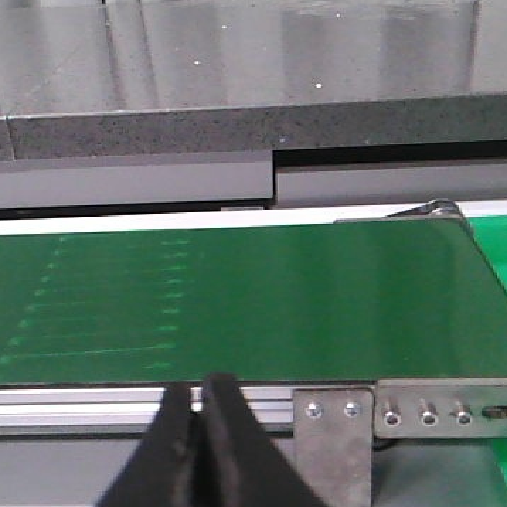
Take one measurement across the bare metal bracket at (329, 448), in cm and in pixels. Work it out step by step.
Actual size ≈ 3.3 cm
Endpoints: (295, 448), (371, 448)
Size in the image = 371 - 295 = 76 px
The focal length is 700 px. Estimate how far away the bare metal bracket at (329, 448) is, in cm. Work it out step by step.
Distance from the camera = focal length × actual size / size in the image = 700 × 3.3 / 76 = 30.4 cm
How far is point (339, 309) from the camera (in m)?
0.34
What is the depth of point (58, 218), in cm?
63.1
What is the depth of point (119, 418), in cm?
30.9
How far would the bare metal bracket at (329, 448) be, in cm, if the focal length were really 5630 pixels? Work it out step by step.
Distance from the camera = focal length × actual size / size in the image = 5630 × 3.3 / 76 = 244.5 cm
